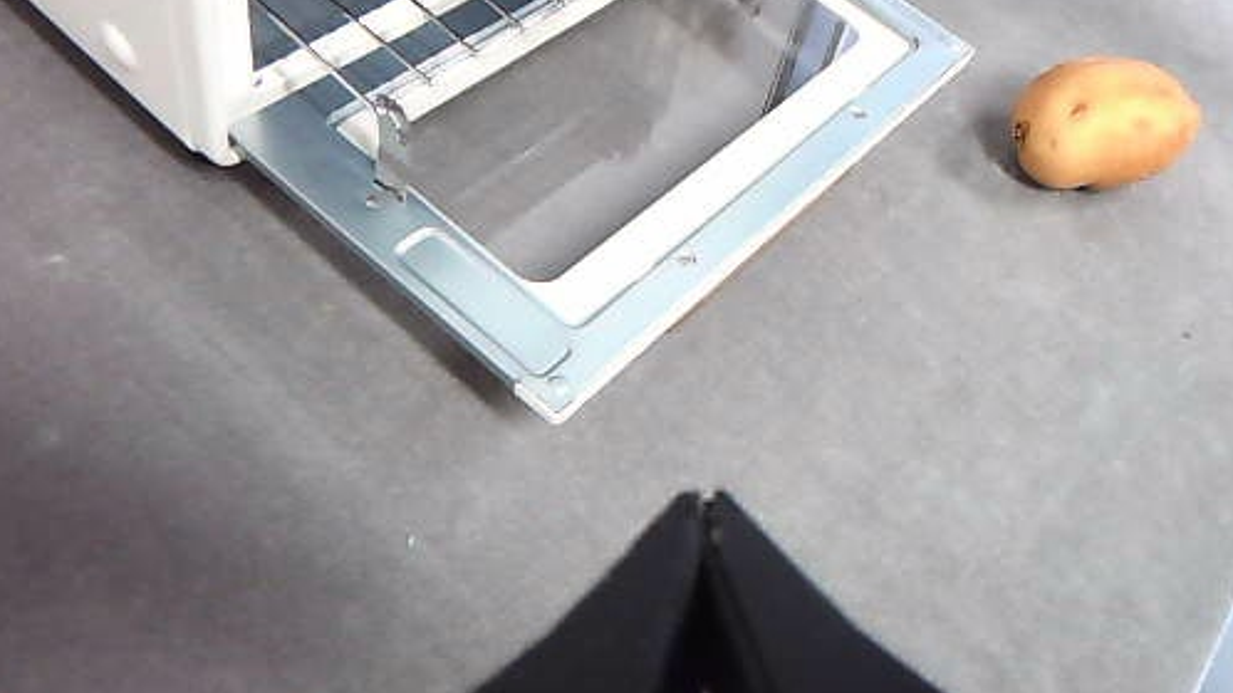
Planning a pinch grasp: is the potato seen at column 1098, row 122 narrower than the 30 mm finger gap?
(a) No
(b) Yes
(a)
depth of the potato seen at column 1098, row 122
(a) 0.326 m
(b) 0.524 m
(b)
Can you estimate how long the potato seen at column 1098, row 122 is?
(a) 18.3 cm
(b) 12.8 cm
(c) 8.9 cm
(c)
